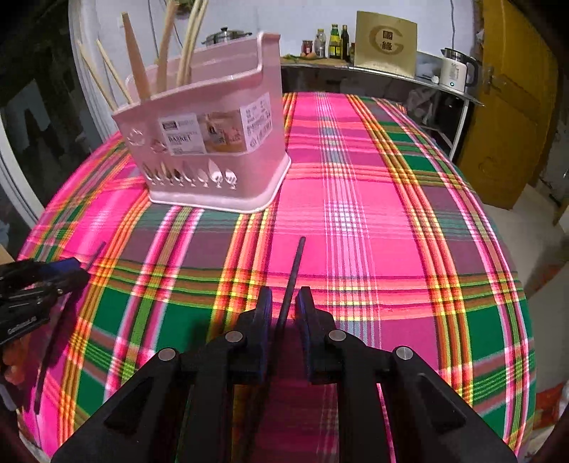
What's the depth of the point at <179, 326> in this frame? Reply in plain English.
The point at <179, 326> sits about 122 mm away.

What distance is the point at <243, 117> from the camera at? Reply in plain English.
Depth: 121 mm.

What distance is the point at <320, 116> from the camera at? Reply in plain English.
Around 316 mm.

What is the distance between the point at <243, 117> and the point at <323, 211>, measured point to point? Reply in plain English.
I get 95 mm.

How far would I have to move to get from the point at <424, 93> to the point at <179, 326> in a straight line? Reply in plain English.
Just about 1473 mm.

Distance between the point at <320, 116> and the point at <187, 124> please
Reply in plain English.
Around 259 mm.

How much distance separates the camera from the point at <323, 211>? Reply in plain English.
Roughly 174 mm from the viewpoint.

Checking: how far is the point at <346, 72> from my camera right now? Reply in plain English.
Maybe 987 mm.

